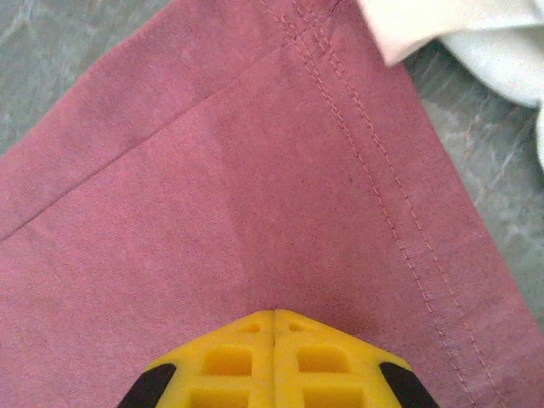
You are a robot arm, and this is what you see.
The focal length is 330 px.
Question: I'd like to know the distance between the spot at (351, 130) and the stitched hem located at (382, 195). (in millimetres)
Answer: ~19 mm

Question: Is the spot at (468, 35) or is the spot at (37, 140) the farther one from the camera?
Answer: the spot at (37, 140)

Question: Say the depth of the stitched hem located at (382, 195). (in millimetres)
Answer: ~87 mm

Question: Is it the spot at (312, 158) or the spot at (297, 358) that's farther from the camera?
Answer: the spot at (312, 158)

